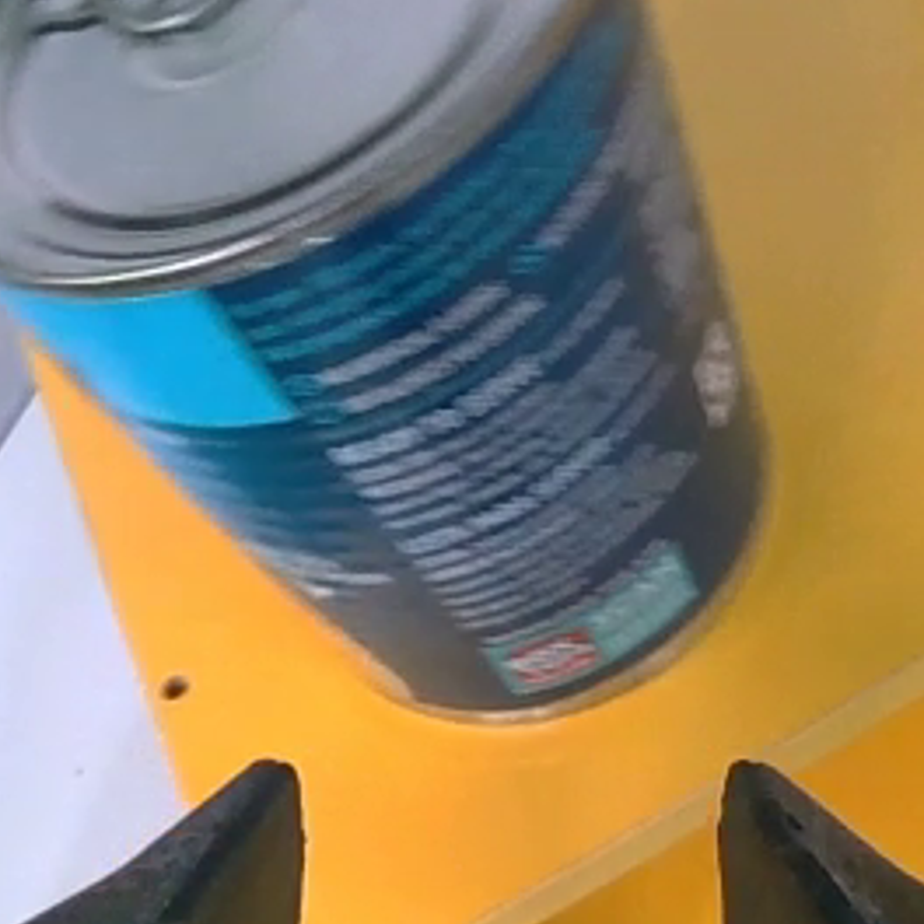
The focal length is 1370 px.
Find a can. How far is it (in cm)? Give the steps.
Location: (281, 106)
Edge pixels: (35, 338), (685, 165)
Size in pixels = sqrt((685 - 35)^2 + (338 - 165)^2) = 673 px
Actual size ≈ 7.4 cm
Depth = focal length * actual size / size in pixels = 1370 * 7.4 / 673 = 15.1 cm
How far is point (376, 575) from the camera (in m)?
0.17
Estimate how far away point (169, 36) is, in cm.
15.1
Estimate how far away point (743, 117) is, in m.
0.26
